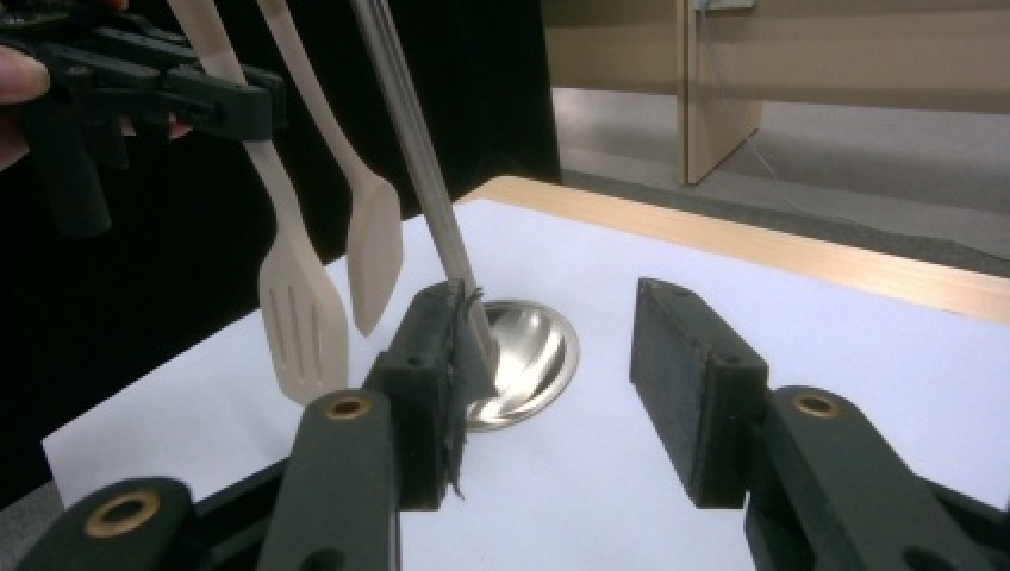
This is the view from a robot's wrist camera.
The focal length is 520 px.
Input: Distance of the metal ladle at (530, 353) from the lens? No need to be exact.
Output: 41 cm.
